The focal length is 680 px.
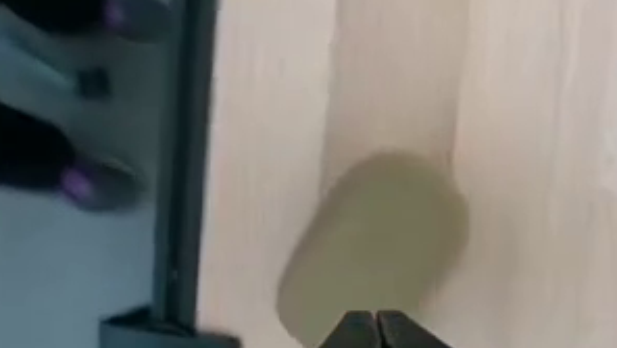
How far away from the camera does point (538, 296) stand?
230mm

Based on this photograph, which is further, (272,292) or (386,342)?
(272,292)

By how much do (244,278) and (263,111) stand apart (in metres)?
0.065

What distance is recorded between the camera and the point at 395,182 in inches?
8.39

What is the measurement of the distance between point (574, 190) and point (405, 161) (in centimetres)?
5.8

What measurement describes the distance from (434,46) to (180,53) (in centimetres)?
9.8

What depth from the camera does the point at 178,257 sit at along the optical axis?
0.269 meters

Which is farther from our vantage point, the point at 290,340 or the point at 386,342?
the point at 290,340

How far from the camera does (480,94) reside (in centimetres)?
23.4

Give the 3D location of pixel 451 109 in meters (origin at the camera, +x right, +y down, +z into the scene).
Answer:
(0.050, -0.022, 0.237)

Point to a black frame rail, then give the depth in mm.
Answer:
(182, 157), 266 mm

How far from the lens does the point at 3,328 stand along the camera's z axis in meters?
1.023

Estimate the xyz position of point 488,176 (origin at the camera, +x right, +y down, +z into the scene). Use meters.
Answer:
(0.063, 0.001, 0.234)

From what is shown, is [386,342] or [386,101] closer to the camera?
[386,342]

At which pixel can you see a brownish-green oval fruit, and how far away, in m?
(378,240), 0.204 m

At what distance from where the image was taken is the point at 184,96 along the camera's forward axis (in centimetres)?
26.5

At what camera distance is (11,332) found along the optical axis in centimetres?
101.7

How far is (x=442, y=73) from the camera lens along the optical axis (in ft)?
0.779

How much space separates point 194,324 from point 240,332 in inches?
0.78
